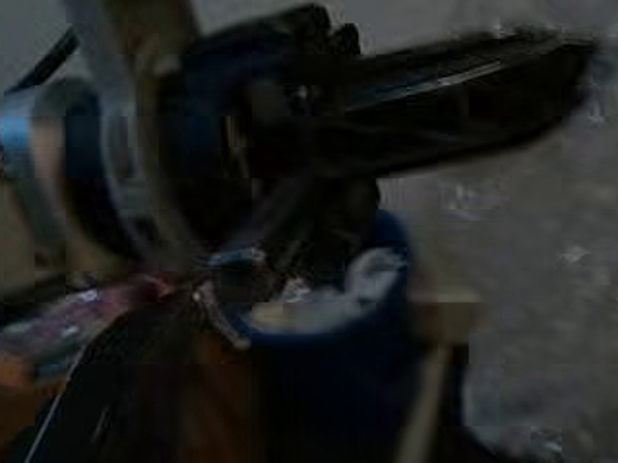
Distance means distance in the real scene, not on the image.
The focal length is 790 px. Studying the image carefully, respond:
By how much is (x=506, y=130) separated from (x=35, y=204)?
0.111 m

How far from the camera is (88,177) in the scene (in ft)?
0.608

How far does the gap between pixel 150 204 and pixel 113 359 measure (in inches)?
3.40

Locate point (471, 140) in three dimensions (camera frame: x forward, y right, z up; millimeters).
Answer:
(156, 33, 18)

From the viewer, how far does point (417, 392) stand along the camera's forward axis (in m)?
0.893

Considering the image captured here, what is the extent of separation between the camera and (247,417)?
88.0 centimetres

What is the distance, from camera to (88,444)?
7.7 cm

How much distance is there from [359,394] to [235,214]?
2.355 ft

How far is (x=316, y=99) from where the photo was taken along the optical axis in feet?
0.532

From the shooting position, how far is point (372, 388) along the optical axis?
2.828 feet

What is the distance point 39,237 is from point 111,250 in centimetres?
1.9

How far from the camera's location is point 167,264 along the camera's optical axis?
185mm

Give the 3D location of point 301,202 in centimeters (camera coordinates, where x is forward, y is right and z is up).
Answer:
(16.1, -0.1, 0.6)

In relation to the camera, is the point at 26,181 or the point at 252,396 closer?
the point at 26,181

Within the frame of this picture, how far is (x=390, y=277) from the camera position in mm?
866

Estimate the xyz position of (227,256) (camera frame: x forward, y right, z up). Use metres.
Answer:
(0.150, -0.015, -0.005)

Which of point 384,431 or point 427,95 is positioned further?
point 384,431

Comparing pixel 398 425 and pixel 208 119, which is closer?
pixel 208 119

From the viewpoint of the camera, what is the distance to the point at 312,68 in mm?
161

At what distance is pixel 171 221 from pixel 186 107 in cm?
2.6

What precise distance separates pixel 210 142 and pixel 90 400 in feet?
0.287
